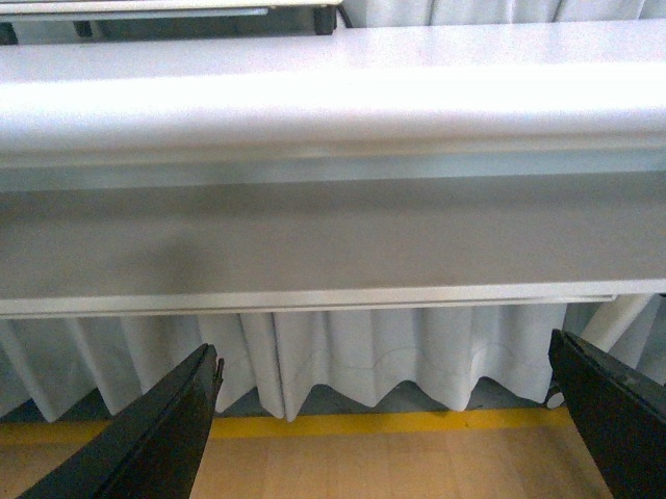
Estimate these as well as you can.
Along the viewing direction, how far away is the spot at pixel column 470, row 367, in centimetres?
81.3
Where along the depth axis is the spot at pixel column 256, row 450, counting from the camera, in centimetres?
82.6
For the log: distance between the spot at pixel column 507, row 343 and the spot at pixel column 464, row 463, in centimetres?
24.6
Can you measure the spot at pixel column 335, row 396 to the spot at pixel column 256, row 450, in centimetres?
19.1
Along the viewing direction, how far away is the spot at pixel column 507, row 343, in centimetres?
79.5
